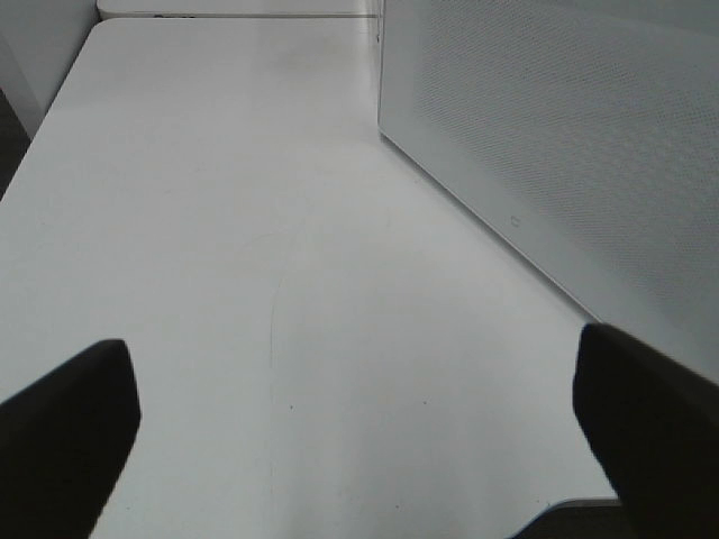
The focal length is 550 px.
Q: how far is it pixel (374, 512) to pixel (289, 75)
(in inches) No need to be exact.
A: 19 inches
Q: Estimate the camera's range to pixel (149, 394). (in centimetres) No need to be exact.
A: 39 centimetres
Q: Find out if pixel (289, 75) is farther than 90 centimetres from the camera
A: no
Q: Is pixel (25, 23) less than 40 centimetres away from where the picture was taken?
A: no
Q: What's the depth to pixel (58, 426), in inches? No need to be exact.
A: 4 inches
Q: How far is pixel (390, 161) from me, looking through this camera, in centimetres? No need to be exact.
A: 55 centimetres
